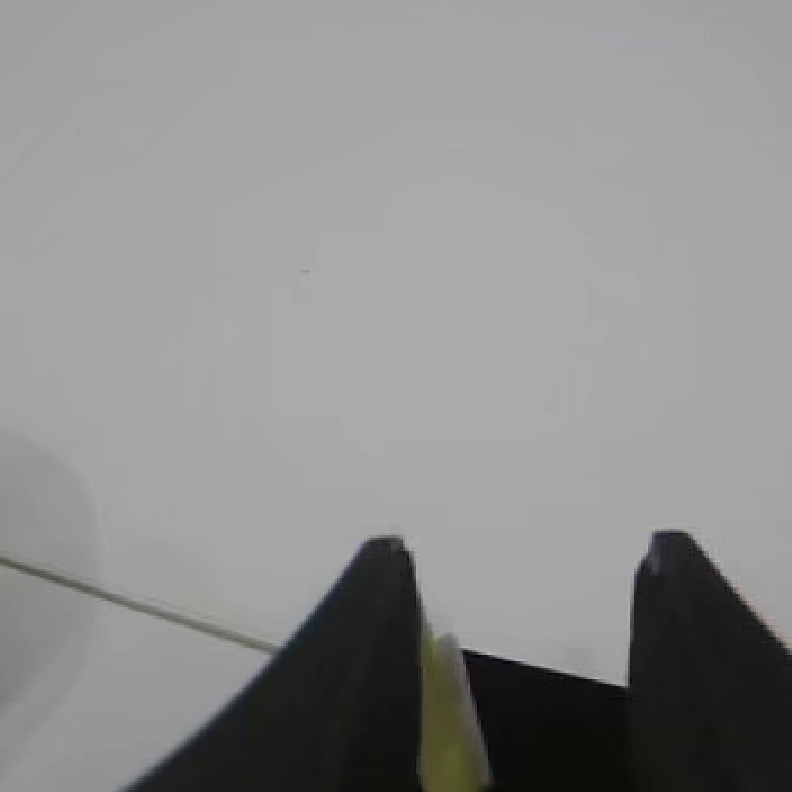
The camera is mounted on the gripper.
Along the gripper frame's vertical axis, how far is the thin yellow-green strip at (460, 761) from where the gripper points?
5.4 centimetres down

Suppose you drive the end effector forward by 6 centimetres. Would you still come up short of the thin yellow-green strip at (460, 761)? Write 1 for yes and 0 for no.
0

